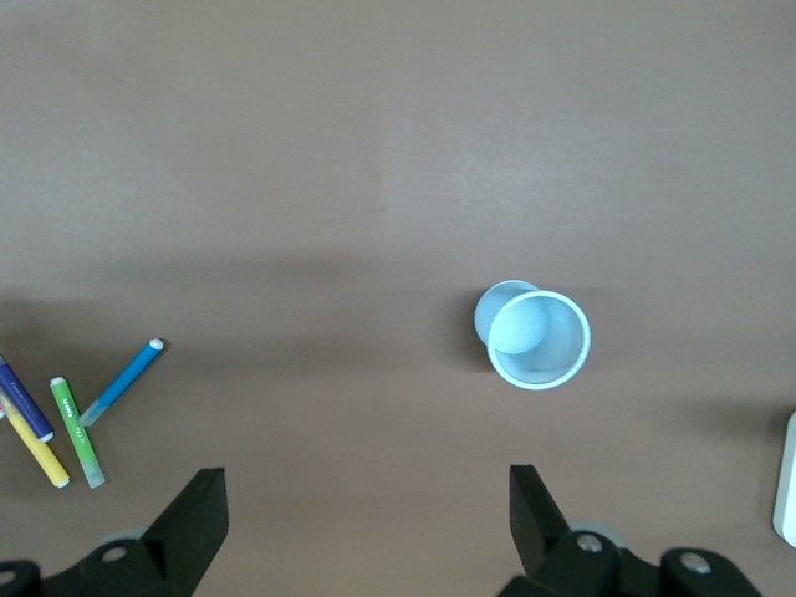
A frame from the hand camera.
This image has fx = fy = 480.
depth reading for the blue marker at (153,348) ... 52.1 cm
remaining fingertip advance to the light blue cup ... 34.9 cm
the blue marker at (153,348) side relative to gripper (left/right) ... Left
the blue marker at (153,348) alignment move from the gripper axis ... Left 25.5 cm; down 3.4 cm
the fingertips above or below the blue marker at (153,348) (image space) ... Below
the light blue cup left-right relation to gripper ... Right
